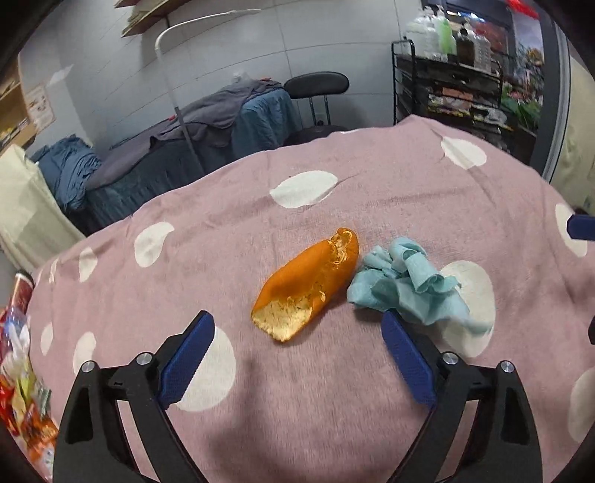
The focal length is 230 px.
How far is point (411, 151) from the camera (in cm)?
22.1
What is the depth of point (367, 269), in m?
0.13
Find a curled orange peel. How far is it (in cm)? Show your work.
Position in the image: (306, 284)
Edges: (259, 328), (357, 236)
Span in the image = sqrt((357 - 259)**2 + (328 - 236)**2) = 134 px
Real span ~ 8.3 cm
Distance = focal length * real span / span in the image = 230 * 8.3 / 134 = 14.2 cm
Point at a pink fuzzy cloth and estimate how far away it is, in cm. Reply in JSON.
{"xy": [372, 178], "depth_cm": 20.7}
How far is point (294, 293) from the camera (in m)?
0.13
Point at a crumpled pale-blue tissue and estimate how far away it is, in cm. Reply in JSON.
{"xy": [405, 282], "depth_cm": 10.5}
